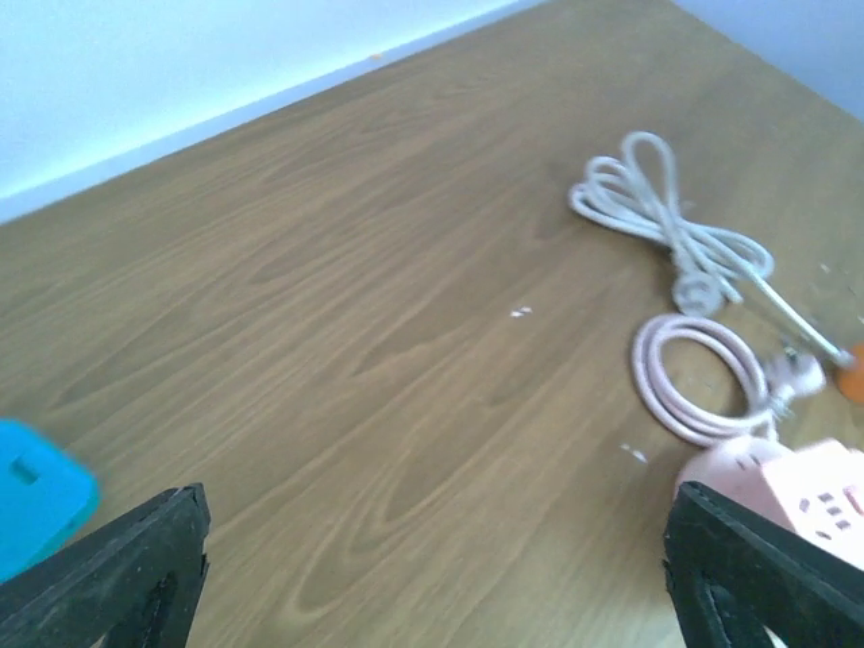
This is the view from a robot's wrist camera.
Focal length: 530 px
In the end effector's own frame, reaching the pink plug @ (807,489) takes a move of 177 millimetres right, 103 millimetres down and 120 millimetres forward.
